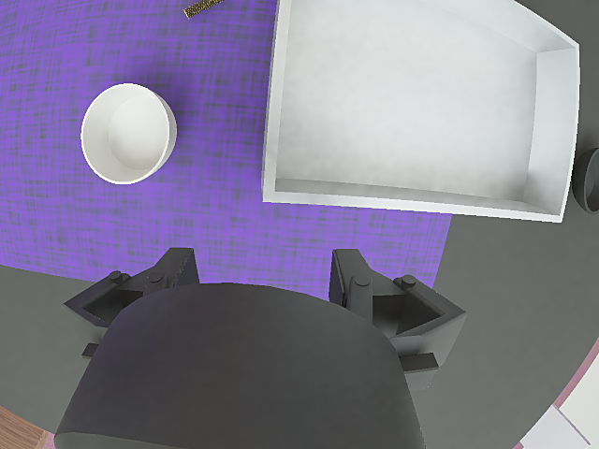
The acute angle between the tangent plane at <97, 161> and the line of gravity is 3°.
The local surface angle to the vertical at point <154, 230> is 90°.
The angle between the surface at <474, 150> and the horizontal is 0°.
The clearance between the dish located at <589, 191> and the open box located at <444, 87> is 2.8in.
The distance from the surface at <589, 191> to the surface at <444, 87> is 8.9in.
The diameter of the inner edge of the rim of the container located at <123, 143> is 2.0in.
